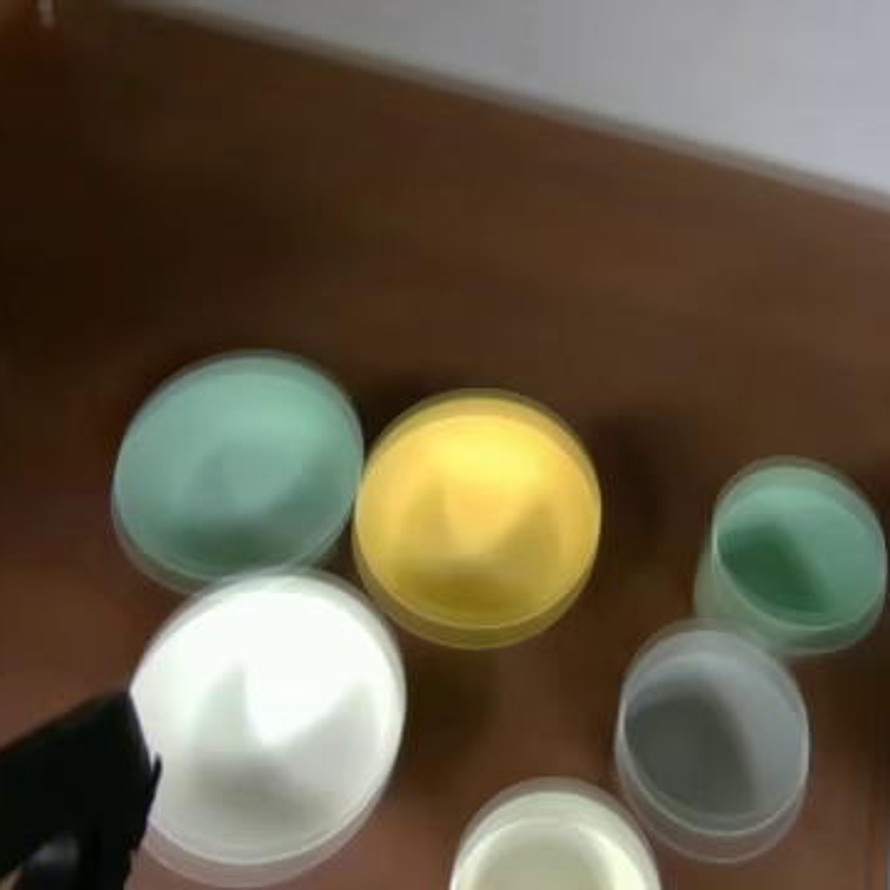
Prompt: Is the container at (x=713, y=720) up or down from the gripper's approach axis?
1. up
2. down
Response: 2.

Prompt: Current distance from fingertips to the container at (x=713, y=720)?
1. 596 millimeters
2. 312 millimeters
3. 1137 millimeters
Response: 2.

